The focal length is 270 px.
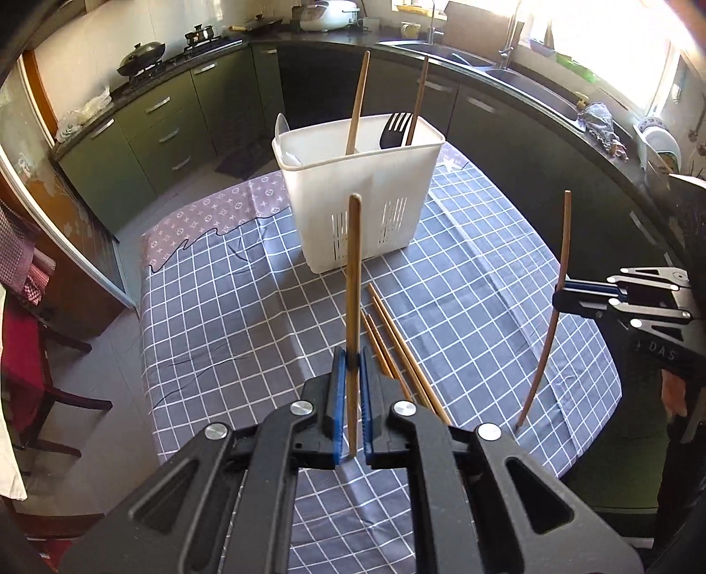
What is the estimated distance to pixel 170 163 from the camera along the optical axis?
1.239 m

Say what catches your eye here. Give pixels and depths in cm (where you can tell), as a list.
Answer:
- black fork [393,130]: 23.5 cm
- white utensil holder [388,186]: 22.6 cm
- red-cushioned chair [27,353]
- wooden chopstick [354,265]
- checked tablecloth [221,318]: 29.0 cm

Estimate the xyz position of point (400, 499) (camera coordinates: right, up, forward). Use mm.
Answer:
(48, -201, 199)

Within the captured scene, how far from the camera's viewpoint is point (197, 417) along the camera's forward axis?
234mm

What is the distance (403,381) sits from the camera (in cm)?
25.7

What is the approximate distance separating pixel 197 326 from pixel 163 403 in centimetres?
10.5

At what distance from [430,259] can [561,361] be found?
22.4 cm

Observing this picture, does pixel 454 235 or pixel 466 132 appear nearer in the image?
pixel 454 235

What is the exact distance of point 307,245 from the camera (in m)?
0.264

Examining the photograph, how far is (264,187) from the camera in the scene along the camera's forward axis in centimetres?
39.0

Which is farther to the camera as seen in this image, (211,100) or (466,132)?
(211,100)

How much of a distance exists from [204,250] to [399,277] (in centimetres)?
26.4

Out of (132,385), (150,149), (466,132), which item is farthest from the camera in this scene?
(150,149)

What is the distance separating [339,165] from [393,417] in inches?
6.83

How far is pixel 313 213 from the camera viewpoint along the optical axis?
225 mm

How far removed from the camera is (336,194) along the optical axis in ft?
0.699

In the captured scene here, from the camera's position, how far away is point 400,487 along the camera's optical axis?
206 millimetres

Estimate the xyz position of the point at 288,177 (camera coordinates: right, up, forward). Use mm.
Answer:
(-46, 83, 186)
